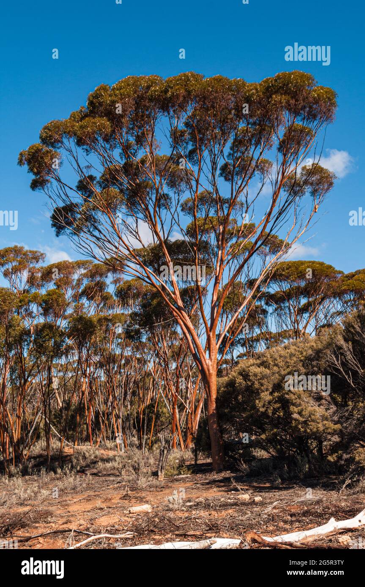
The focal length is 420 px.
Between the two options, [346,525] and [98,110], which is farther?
[98,110]

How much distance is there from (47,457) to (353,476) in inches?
595

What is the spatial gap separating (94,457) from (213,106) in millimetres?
16240

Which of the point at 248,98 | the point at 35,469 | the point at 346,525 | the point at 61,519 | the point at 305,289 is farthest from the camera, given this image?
the point at 305,289

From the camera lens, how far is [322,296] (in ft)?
84.1

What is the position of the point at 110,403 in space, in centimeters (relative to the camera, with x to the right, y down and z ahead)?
(-513, 779, 2977)

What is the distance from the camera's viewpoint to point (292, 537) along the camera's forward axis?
16.2ft

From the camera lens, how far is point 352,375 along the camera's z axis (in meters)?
9.37

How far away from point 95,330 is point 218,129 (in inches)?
418

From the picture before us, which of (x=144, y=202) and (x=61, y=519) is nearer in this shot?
(x=61, y=519)

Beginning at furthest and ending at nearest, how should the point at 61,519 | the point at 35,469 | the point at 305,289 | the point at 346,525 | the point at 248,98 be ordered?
the point at 305,289 > the point at 35,469 > the point at 248,98 > the point at 61,519 > the point at 346,525

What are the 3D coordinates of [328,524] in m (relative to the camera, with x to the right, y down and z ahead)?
(1.83, 2.88, 5.23)

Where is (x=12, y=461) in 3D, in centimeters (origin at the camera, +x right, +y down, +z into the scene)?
(-799, 792, 1970)

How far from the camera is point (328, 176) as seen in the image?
15922 millimetres

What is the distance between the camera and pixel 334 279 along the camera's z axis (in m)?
25.7

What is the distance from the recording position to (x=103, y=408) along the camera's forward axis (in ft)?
107

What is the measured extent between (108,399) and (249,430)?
65.4 ft

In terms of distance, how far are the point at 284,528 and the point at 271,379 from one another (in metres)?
5.34

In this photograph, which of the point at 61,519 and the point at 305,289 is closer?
the point at 61,519

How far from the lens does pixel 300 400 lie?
9.54m

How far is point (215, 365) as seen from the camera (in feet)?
43.2

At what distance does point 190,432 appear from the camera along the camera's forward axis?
20.4 metres
